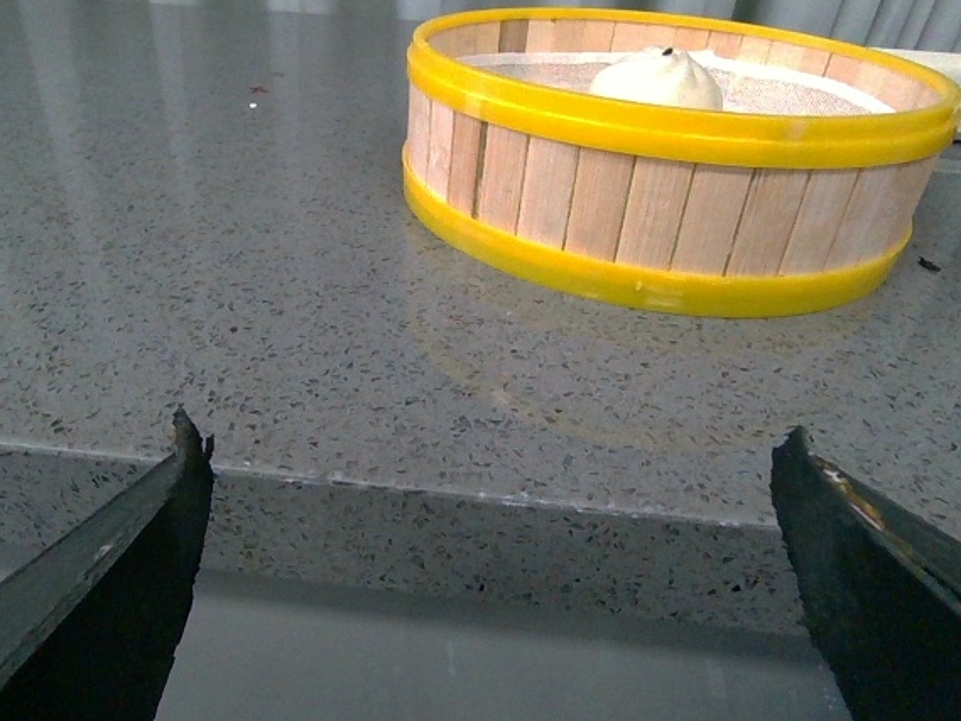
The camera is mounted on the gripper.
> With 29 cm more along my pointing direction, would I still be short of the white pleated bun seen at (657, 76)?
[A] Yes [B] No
[B]
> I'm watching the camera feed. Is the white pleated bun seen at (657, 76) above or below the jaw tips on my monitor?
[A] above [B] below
[A]
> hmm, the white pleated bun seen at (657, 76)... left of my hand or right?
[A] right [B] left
[A]
